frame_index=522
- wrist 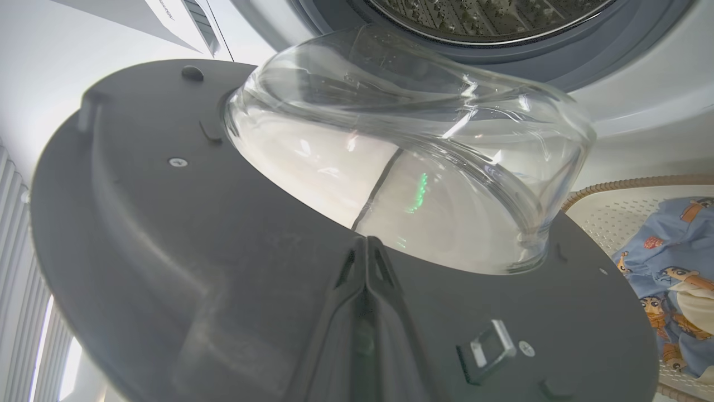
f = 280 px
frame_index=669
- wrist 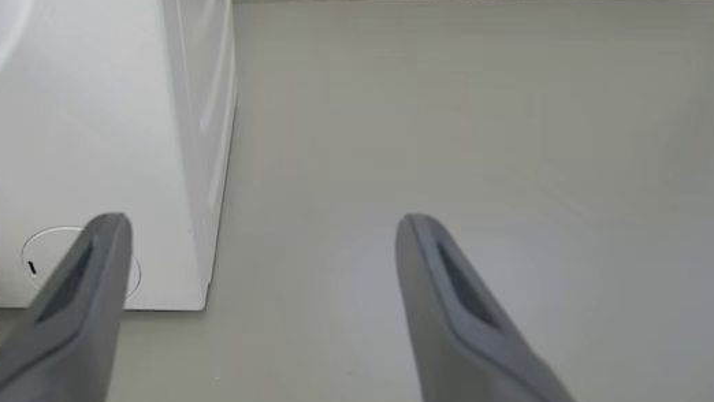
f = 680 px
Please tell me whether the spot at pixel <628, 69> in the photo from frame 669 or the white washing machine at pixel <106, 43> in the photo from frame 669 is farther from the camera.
The spot at pixel <628, 69> in the photo from frame 669
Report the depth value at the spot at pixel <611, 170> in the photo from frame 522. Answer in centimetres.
35.3 cm
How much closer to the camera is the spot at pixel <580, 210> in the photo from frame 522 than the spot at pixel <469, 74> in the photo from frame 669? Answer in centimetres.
57.2 cm
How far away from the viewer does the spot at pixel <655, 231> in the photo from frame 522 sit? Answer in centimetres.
30.9 cm
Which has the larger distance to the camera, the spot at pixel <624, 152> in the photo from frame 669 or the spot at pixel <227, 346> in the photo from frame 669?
The spot at pixel <624, 152> in the photo from frame 669
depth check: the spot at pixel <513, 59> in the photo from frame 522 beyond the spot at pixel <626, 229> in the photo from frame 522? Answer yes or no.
No
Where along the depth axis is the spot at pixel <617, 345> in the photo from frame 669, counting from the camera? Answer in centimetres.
62.8 cm
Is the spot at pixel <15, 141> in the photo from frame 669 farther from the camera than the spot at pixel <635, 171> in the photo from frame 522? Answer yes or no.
Yes
